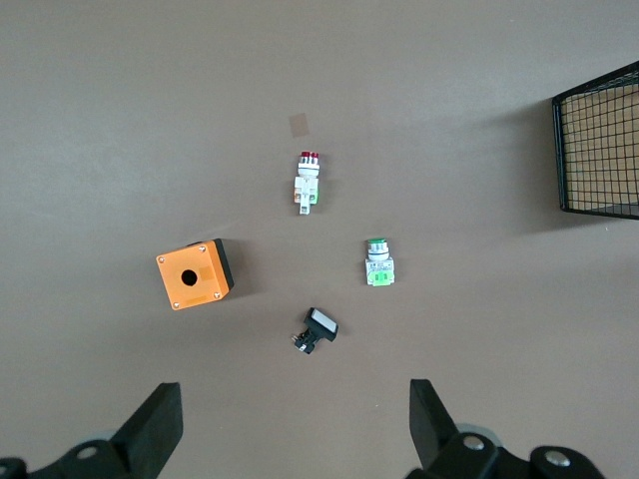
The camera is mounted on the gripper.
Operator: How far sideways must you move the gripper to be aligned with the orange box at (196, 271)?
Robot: Approximately 15.5 centimeters left.
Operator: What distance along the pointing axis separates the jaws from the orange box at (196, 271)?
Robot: About 34.0 centimeters.
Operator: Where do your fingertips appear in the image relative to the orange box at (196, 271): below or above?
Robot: The fingertips appear below the orange box at (196, 271) in the image.
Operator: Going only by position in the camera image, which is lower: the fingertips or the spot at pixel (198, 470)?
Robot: In the camera image, the spot at pixel (198, 470) appears lower than the fingertips.
